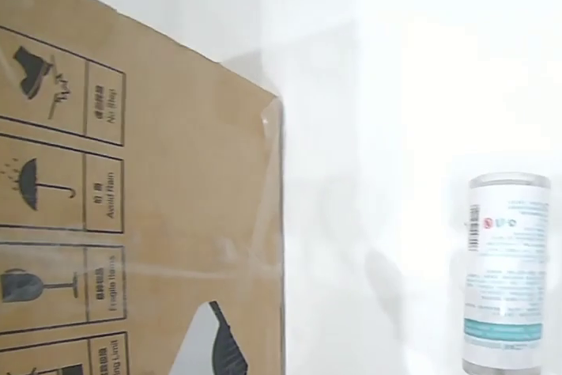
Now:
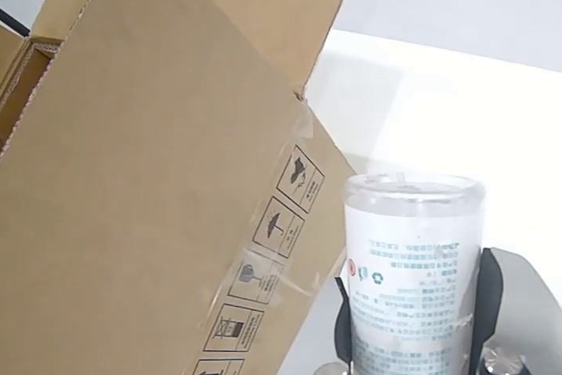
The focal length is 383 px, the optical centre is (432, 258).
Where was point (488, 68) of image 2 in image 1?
out of view
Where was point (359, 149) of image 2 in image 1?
[240, 46]
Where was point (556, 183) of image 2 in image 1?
out of view
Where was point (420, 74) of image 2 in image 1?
out of view
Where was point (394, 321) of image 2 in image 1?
moved
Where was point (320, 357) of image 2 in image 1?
moved
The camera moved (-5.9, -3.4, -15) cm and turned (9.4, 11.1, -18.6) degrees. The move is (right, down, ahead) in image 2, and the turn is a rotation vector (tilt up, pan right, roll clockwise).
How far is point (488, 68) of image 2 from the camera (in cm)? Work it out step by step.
Same point in image 1: out of view, so can't triangulate
Depth ≈ 40.6 cm
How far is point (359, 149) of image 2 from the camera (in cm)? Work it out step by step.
Same point in image 1: (240, 46)
Lens distortion: too large to triangulate
Depth ≈ 41.3 cm
